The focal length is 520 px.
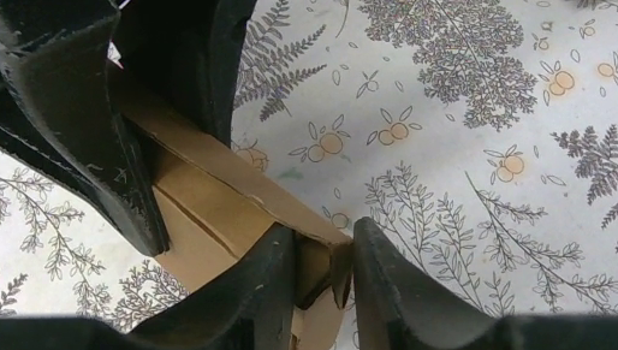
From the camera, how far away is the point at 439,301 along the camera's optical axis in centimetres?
8.5

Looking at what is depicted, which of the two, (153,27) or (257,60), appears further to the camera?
(257,60)

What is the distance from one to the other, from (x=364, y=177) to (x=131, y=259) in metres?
0.12

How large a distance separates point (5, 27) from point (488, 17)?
27.1 centimetres

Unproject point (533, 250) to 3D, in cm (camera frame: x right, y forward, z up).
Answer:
(10.7, 24.6, -3.6)

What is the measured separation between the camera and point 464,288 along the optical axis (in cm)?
24.3

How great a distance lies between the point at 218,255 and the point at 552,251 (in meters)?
0.17

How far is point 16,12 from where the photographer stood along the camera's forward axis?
88mm

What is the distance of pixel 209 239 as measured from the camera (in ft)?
0.52

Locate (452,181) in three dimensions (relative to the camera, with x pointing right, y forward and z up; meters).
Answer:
(0.073, 0.263, -0.003)

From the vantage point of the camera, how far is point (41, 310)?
0.852 feet

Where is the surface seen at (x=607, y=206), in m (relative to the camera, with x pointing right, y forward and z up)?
(0.147, 0.250, -0.015)

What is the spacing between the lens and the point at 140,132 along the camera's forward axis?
0.547 ft

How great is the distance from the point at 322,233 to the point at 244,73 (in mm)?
179

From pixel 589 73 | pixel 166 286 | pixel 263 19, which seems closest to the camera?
pixel 166 286

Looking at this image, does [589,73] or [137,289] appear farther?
[589,73]

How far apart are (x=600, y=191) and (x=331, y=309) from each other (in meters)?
0.17

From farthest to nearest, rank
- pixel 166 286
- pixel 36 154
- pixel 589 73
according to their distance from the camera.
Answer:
1. pixel 589 73
2. pixel 166 286
3. pixel 36 154

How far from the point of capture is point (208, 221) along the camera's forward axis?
0.16 metres

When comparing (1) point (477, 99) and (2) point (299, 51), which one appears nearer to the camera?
(1) point (477, 99)

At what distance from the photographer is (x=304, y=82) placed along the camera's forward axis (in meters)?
0.29

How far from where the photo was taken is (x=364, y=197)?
264 millimetres

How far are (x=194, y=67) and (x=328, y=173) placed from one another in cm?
12.7
